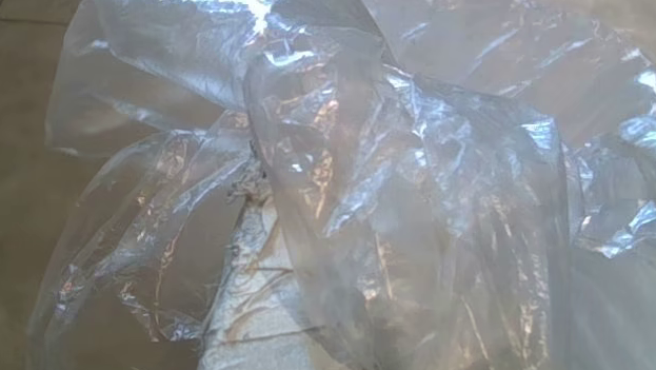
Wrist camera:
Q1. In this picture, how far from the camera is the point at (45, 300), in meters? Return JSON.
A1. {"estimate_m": 0.786}

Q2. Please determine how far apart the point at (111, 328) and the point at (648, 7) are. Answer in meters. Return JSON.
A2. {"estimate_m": 0.897}

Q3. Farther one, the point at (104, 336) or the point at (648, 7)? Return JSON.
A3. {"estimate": "point at (648, 7)"}

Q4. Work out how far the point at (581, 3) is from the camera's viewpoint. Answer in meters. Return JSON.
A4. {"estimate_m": 1.058}

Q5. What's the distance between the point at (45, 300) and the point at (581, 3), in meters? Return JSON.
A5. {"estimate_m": 0.870}

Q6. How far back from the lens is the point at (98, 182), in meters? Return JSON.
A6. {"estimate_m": 0.856}

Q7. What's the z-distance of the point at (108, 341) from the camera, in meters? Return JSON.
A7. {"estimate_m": 0.763}

